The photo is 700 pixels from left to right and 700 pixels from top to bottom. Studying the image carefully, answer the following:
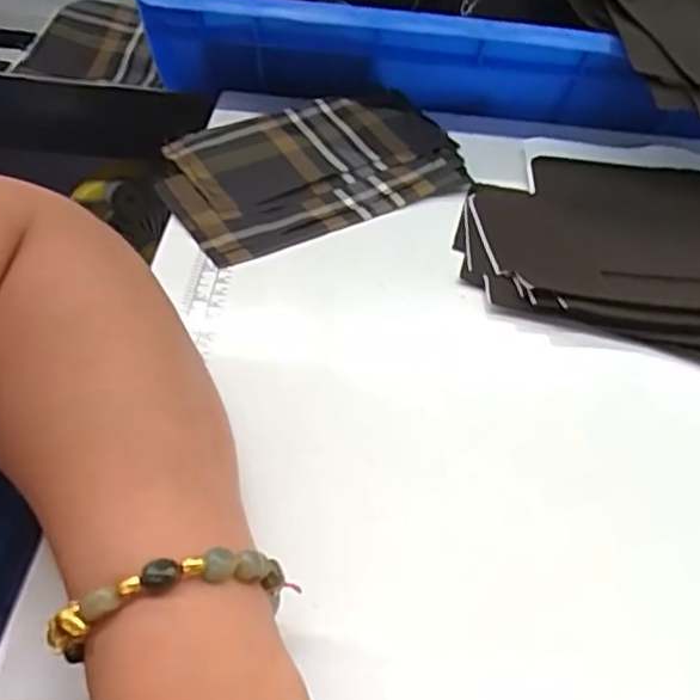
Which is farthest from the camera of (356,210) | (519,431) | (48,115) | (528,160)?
(48,115)

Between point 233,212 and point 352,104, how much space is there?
15.6cm

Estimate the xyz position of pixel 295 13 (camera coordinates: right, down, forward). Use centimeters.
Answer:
(-4.0, -24.9, 51.2)

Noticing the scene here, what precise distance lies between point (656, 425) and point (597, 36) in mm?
296

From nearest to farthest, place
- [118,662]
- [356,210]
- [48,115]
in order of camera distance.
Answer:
[118,662] < [356,210] < [48,115]

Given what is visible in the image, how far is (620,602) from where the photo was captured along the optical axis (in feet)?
1.178

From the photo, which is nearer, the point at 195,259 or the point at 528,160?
the point at 195,259

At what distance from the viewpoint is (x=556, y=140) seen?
1.756 feet

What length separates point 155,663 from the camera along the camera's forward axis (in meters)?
0.205

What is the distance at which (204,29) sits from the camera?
0.528 meters

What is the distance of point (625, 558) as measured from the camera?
0.365 metres

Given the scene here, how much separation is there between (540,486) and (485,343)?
84 millimetres

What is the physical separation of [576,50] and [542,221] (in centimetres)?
15.2

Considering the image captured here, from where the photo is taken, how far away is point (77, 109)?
0.604m

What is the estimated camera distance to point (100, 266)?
29.1 cm

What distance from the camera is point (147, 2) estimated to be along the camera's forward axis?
0.504 meters

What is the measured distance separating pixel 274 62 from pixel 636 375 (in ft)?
1.205

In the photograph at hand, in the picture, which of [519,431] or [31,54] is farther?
[31,54]

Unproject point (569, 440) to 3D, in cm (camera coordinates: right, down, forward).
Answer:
(12.1, 4.9, 38.7)

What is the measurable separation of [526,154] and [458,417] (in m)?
0.241

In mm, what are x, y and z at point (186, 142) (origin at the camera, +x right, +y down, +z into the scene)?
(-112, -144, 484)

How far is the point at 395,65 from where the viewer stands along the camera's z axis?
1.801 ft
